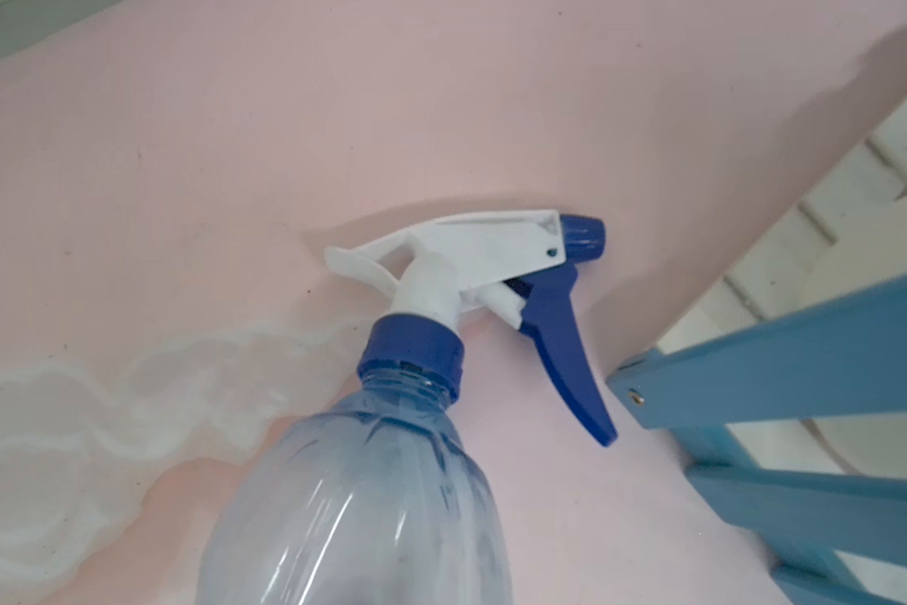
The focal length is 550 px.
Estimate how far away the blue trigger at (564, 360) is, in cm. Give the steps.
Actual span ≈ 4.7 cm
Edge pixels: (540, 270), (582, 424)
Apparent span = √((582 − 540)² + (424 − 270)²) = 160 px
Distance = focal length × actual span / apparent span = 550 × 4.7 / 160 = 16.2 cm
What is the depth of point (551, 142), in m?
0.197
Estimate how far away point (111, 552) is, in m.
0.184
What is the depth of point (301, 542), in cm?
11.0
